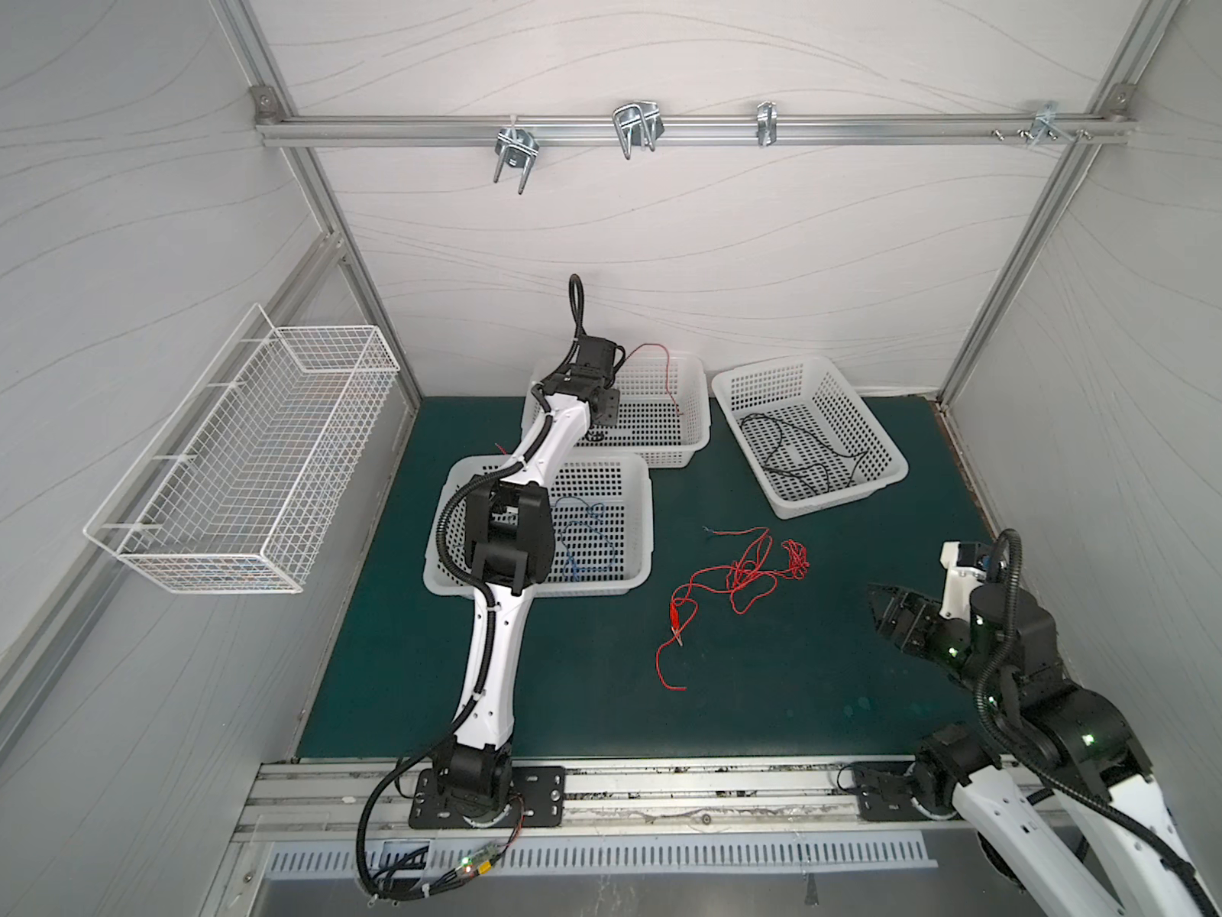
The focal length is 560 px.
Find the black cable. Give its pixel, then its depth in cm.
(797, 451), 114.3 cm
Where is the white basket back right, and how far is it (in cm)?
(767, 406), 122.0 cm
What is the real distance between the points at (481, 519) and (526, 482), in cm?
6.7
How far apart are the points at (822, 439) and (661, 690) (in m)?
0.602
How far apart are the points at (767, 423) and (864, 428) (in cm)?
20.3
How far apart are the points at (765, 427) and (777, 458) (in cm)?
8.2
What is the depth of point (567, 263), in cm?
101.2
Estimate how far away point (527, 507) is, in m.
0.629
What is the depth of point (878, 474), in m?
1.053
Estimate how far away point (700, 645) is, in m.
0.898
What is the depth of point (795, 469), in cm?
110.3
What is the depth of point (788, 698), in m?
0.841
